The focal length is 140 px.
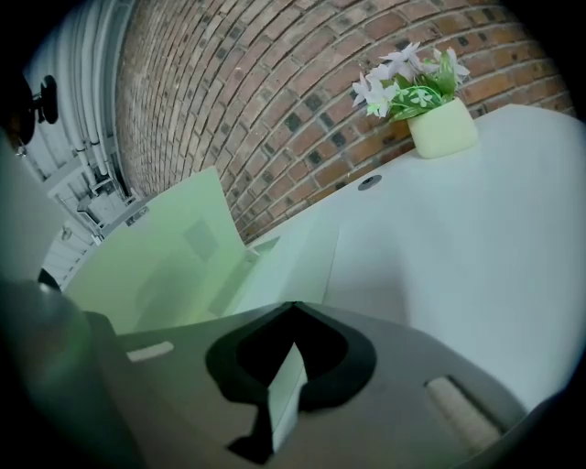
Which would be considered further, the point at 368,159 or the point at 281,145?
the point at 281,145

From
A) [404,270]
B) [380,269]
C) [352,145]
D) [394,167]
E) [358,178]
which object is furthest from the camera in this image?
[358,178]

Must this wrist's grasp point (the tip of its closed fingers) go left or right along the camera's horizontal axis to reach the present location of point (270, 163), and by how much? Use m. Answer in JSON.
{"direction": "left", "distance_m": 0.066}

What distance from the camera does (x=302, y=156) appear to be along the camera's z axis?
37.4 cm

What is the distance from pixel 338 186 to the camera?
0.395 metres

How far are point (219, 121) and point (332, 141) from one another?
0.392 meters

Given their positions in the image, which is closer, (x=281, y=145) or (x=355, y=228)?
(x=355, y=228)

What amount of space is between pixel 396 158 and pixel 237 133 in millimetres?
474

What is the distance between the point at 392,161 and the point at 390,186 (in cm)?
11.9

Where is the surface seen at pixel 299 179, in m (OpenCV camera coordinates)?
(0.023, -0.175, 0.428)

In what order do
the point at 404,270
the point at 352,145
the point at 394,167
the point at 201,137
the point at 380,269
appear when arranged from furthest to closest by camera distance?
the point at 201,137, the point at 352,145, the point at 394,167, the point at 380,269, the point at 404,270

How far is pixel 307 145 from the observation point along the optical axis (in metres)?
0.348

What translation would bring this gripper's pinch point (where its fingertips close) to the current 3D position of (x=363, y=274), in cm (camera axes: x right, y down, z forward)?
(8.5, -0.9, 3.4)

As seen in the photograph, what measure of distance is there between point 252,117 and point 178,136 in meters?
0.443

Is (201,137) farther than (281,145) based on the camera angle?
Yes

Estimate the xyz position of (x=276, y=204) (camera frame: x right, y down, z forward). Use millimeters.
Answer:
(-61, -115, 530)

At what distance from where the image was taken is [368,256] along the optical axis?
6.01 inches

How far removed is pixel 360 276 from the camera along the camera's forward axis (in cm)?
14.2

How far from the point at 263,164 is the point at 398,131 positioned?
0.405 m

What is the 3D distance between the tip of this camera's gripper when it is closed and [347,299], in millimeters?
70

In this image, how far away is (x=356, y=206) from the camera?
0.249m

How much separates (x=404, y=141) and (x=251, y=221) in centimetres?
64.6

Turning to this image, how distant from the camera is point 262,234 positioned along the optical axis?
2.258 feet

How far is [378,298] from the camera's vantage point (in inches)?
4.27

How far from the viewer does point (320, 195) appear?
0.438 m

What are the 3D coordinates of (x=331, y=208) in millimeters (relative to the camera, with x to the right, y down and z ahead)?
(94, -62, 322)
